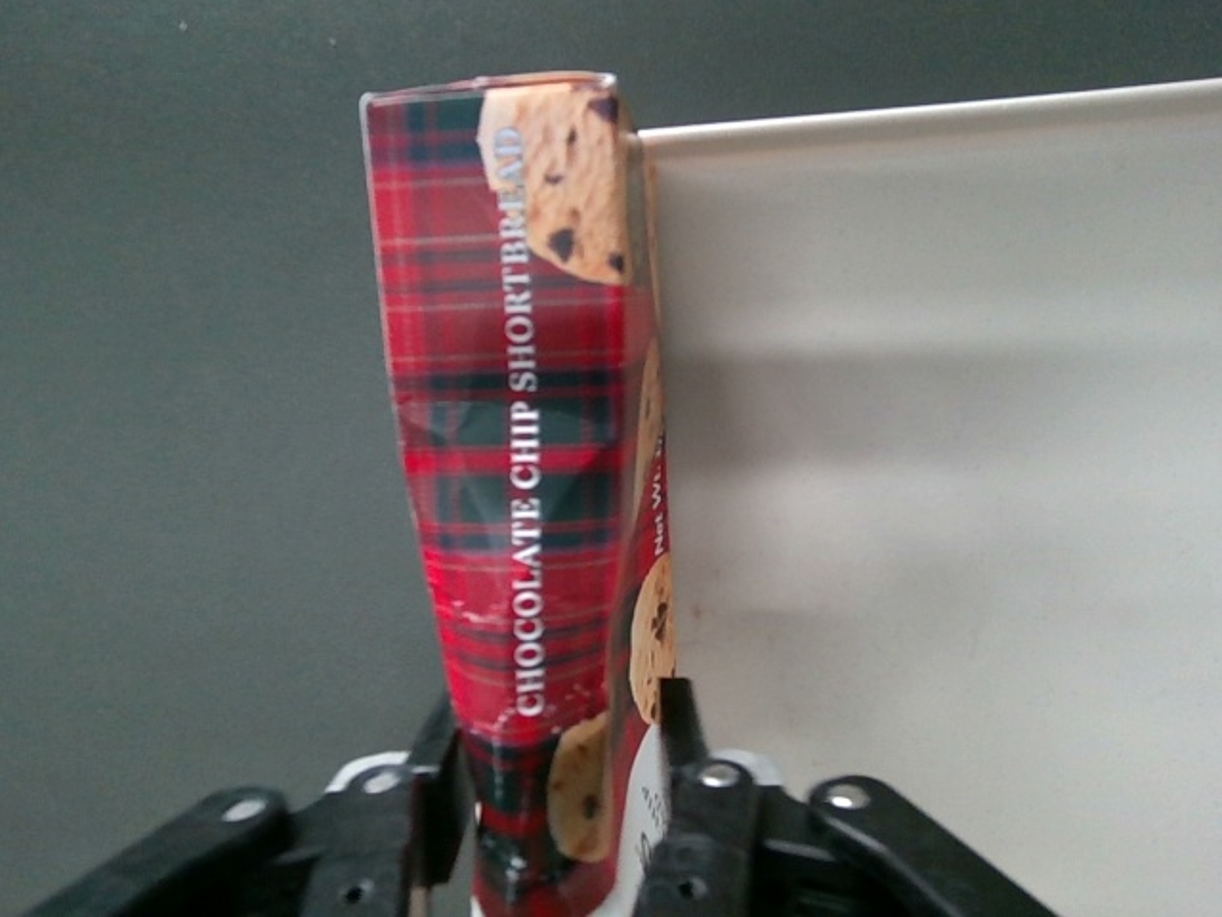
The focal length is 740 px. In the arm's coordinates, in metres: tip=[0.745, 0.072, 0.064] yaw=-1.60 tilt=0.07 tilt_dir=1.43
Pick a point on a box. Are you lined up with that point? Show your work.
Box: at (526, 497)
Where the gripper would land: (561, 705)
Offset right in the image ≈ 0.000 m
Offset up in the image ≈ 0.055 m
Image right, in the arm's axes = (cos(yaw), sin(yaw)) = (cos(-1.60), sin(-1.60)) = (-0.029, -1.000)
Image up, in the arm's axes = (-sin(yaw), cos(yaw)) = (1.000, -0.029)
Move = offset right * image right + offset up * image up = 0.000 * (-0.029, -1.000) + 0.055 * (1.000, -0.029) = (0.055, -0.002) m
Goal = tip + move = (0.745, 0.072) + (0.055, -0.002) = (0.800, 0.070) m
Distance to move = sqrt(0.055^2 + (-0.002)^2) = 0.055 m
Lined up (within 0.02 m)? 0.055 >= 0.02, so no
